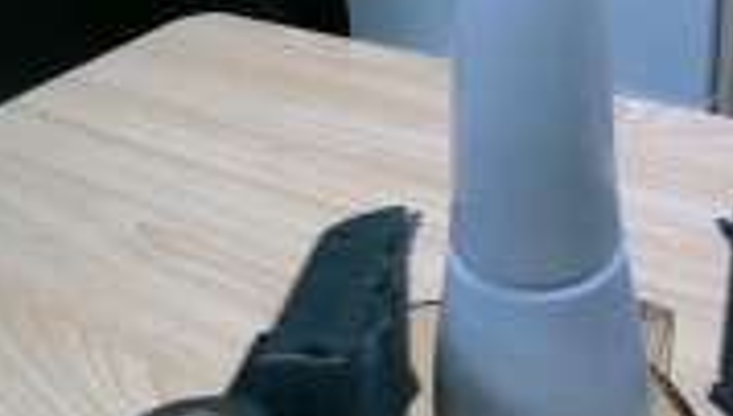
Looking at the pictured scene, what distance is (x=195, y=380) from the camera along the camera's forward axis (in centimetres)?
29.9

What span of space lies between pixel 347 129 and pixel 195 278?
11.5 cm

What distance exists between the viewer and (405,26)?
1644 mm

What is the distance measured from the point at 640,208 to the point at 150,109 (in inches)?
10.11

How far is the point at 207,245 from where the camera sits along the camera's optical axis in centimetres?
36.3

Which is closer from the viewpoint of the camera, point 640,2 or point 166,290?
point 166,290

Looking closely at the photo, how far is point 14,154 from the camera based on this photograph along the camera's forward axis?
45.3 centimetres

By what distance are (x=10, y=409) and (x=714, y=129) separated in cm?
29.2

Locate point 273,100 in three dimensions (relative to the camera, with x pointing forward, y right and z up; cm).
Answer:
(46.1, -4.4, 5.3)

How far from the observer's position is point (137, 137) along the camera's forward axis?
1.470 feet

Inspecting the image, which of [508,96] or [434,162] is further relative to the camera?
[434,162]

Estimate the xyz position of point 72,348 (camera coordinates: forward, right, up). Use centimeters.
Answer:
(32.3, -9.9, -4.8)

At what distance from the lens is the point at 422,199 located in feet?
1.199

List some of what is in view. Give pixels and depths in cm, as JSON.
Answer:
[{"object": "white electric toothbrush", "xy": [533, 348], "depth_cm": 7.4}]

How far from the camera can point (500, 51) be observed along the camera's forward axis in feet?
0.220

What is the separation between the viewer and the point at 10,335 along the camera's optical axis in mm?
335
